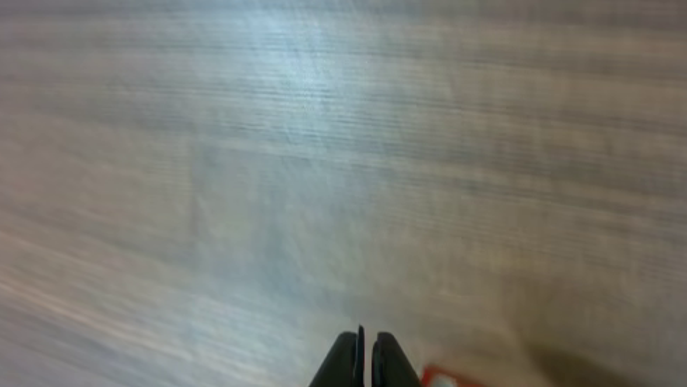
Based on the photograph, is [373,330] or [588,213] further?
[373,330]

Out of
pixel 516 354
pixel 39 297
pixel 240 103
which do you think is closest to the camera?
pixel 516 354

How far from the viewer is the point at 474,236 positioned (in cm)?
13.8

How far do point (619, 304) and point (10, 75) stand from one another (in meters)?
0.257

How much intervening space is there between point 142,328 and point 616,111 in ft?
0.653

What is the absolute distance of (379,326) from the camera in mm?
157

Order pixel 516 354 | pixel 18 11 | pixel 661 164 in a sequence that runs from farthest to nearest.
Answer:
1. pixel 18 11
2. pixel 516 354
3. pixel 661 164

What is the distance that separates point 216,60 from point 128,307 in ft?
0.379

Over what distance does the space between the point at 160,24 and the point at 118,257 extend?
9.9 cm

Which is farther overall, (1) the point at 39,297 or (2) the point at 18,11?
(1) the point at 39,297

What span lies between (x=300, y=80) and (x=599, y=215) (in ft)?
0.331

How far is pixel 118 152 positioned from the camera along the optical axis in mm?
191

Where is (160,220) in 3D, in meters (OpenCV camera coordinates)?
(-0.074, 0.011, 0.188)

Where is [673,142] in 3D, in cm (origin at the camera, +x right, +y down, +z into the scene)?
(8.7, -1.3, 11.4)

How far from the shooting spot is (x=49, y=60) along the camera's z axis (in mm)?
198

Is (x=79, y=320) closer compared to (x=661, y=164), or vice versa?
(x=661, y=164)

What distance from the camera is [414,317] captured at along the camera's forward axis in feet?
0.495

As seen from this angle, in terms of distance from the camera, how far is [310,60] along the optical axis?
0.150 m

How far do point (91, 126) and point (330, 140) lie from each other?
4.32 inches

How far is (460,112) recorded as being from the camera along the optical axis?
134 millimetres

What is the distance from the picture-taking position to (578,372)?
0.434 ft

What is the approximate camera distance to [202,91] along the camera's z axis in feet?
0.556

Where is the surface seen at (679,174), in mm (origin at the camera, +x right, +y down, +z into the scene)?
(88, -5, 114)
